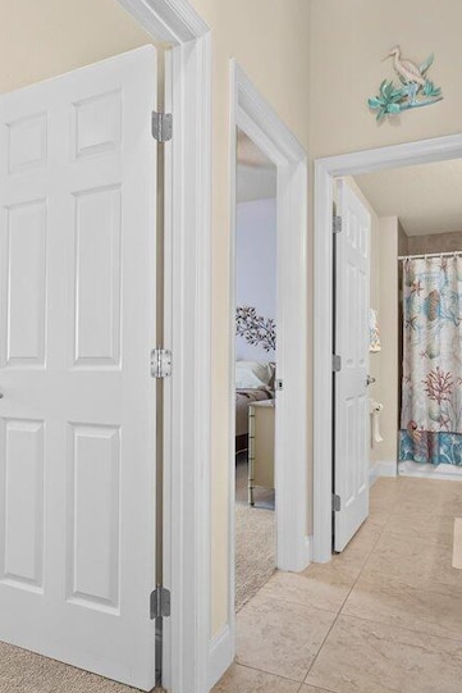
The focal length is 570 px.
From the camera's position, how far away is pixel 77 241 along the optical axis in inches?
73.0

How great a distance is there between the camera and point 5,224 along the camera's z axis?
2026 mm

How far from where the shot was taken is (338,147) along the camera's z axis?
2806mm

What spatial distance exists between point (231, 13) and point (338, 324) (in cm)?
151

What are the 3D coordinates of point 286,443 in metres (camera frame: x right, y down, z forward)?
(0.26, 0.46, 2.71)

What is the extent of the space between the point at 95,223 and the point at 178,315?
0.42 metres

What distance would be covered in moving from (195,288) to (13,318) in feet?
2.40

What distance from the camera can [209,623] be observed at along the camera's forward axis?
1721 mm

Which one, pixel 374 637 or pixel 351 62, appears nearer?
pixel 374 637

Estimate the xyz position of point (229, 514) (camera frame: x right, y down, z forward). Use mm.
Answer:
(-6, 567, 1917)

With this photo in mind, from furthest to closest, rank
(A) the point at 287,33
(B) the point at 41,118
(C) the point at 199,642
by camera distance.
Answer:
(A) the point at 287,33
(B) the point at 41,118
(C) the point at 199,642

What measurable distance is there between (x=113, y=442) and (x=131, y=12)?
4.02 feet

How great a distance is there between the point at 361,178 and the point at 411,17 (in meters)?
1.41

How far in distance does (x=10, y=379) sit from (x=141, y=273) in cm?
67

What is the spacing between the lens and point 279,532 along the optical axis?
2.73m

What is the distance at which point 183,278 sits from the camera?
66.3 inches

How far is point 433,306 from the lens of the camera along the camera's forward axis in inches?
207

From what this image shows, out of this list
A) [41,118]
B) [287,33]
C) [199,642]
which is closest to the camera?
[199,642]

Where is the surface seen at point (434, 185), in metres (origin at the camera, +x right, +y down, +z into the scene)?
(1.49, -1.18, 4.28)

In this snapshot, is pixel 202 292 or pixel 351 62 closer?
pixel 202 292

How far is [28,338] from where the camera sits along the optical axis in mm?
1950

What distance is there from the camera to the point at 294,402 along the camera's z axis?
270cm

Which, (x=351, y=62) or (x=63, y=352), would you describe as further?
(x=351, y=62)
